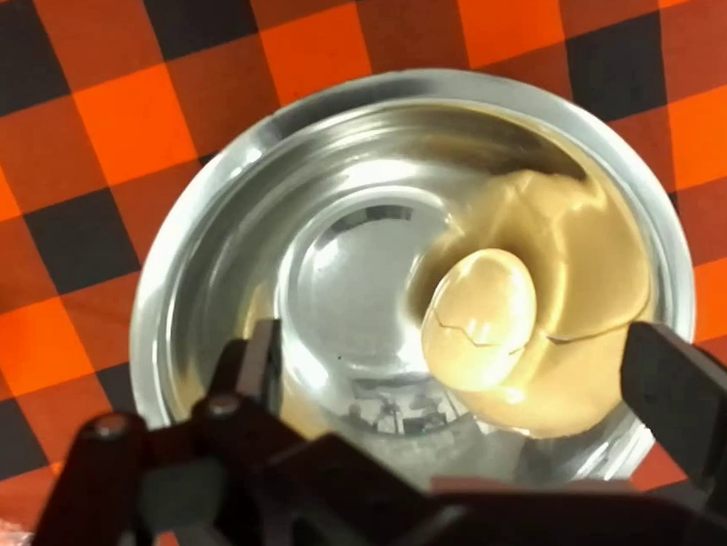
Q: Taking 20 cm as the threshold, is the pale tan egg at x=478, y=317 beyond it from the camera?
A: Yes.
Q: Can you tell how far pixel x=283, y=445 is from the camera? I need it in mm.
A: Maybe 102 mm.
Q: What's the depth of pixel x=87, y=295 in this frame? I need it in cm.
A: Roughly 27.9 cm from the viewpoint.
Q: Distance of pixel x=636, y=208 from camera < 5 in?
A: No.
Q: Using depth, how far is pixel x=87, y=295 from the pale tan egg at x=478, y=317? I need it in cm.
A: approx 17.6 cm
